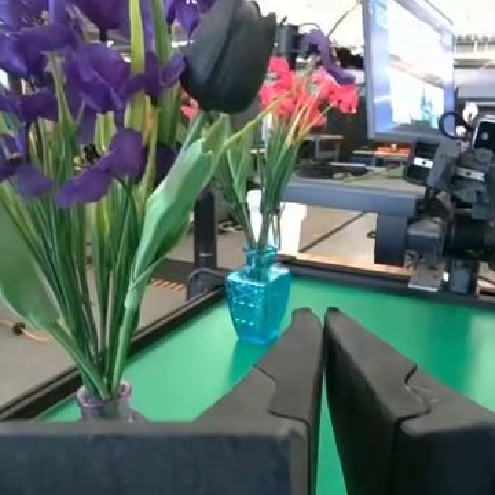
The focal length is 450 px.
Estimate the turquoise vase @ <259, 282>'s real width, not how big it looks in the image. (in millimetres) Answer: Close to 83 mm.
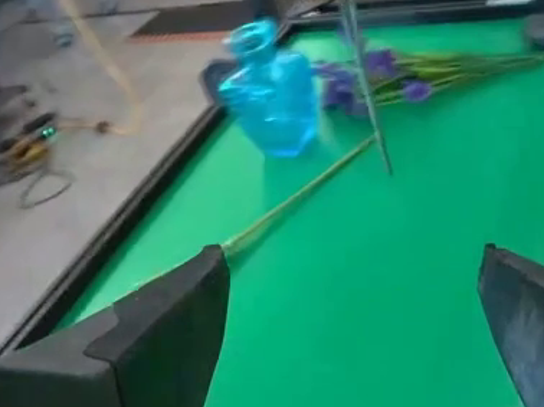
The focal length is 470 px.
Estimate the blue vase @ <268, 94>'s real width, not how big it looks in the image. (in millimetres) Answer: Close to 87 mm.
